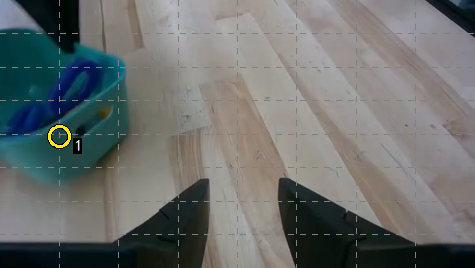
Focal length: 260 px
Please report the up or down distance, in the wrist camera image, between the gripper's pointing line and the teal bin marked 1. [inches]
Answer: Up 0.2 in.
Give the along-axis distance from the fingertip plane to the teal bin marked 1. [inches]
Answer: 2.1 in.
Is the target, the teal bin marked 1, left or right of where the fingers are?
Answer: Left.
